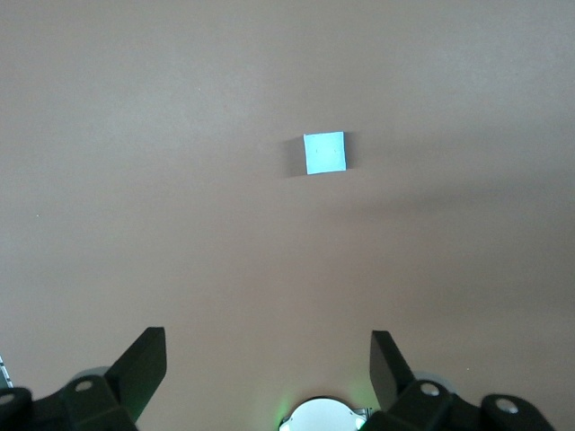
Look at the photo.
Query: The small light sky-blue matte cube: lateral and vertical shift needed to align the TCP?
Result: Right: 6.2 cm, up: 13.9 cm
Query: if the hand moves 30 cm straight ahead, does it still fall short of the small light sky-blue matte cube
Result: Yes
